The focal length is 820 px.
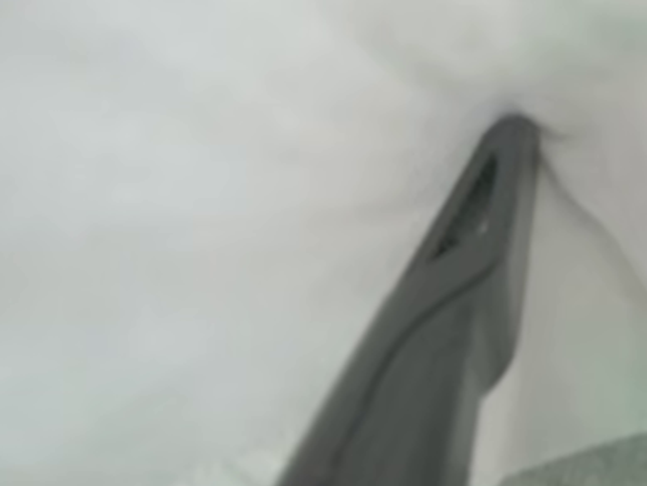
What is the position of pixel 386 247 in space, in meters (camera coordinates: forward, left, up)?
(0.113, -0.008, -0.001)

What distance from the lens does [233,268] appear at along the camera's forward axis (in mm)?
122

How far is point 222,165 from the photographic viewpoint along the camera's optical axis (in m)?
0.12

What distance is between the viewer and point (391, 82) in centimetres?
10.4

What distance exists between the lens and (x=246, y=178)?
116 mm

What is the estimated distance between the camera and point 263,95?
11.1cm

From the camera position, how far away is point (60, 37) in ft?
0.38

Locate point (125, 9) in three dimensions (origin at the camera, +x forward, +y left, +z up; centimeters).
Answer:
(11.1, 2.4, 3.0)

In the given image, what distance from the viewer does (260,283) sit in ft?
0.40

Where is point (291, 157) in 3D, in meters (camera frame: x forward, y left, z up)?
(0.113, 0.004, 0.011)

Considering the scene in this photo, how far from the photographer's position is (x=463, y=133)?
104 mm

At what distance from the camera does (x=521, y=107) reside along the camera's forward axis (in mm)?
99
